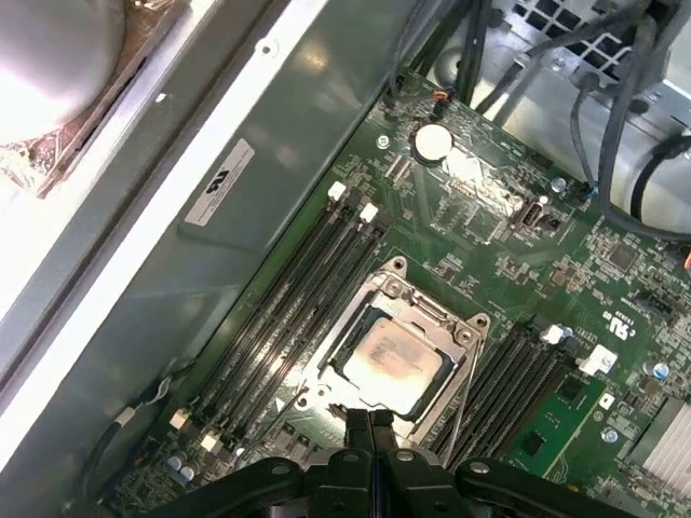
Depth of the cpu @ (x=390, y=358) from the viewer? about 9.1 inches
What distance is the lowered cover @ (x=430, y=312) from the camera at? about 9.1 inches
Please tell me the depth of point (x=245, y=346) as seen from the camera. about 9.5 inches
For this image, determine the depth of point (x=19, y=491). about 5.5 inches
